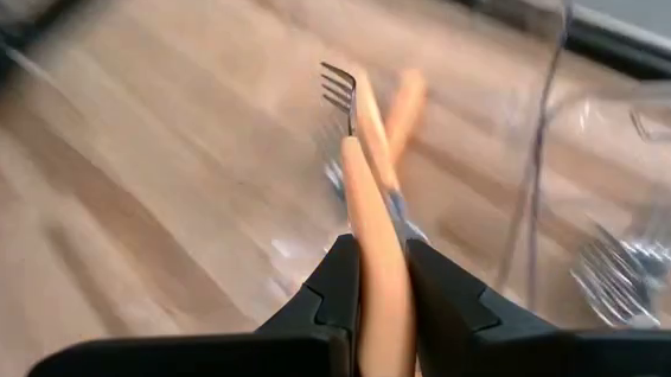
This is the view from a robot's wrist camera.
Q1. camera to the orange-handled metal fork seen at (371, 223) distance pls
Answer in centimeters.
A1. 10.5

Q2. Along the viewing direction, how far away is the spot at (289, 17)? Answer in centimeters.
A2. 42.2

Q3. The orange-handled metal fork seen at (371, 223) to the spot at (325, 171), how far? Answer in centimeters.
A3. 22.6

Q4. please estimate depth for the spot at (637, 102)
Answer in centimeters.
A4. 27.0

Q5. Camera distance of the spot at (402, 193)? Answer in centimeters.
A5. 29.2

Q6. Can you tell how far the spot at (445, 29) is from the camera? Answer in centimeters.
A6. 35.1

